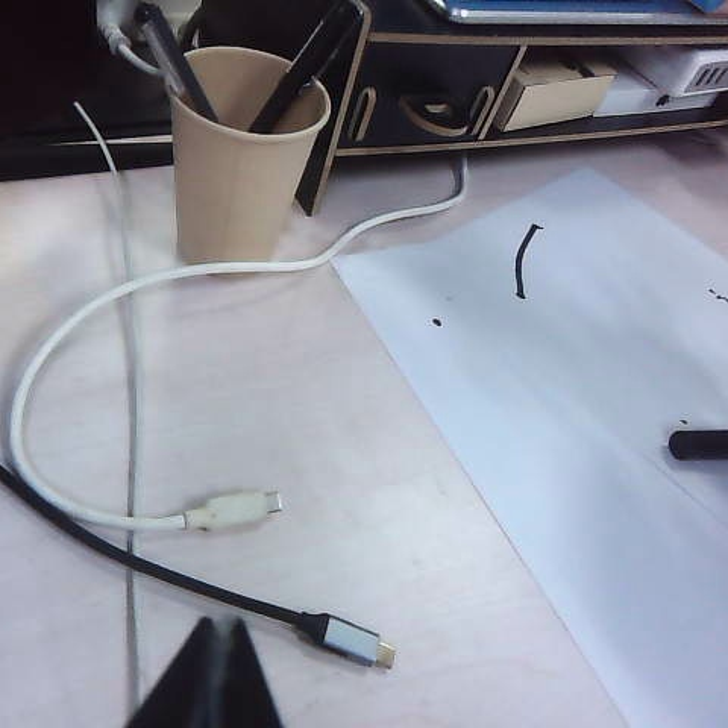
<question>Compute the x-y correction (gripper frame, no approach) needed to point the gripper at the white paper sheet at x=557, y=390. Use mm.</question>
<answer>146 millimeters to the right, then 108 millimeters down</answer>
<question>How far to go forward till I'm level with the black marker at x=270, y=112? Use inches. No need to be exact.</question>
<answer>11 inches</answer>
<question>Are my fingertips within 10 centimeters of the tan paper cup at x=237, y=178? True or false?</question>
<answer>false</answer>
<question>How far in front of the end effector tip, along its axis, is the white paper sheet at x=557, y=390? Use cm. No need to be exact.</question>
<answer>25 centimeters</answer>
